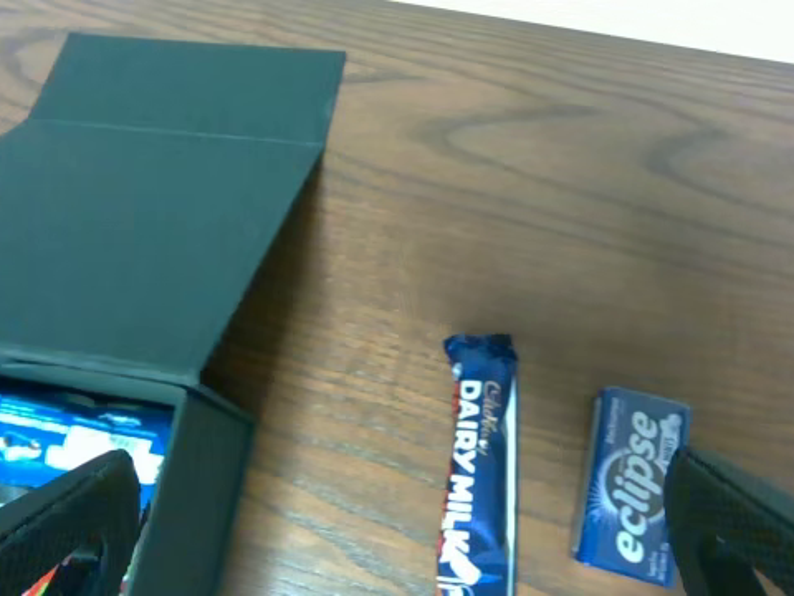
Is the lid seen at 70,257 further left than the gripper is? Return a boolean.
true

If the hand keeps moving straight where it points, how far until the fingertips are level with the lid seen at 70,257, in centimeters? A rough figure will do.
15 centimeters

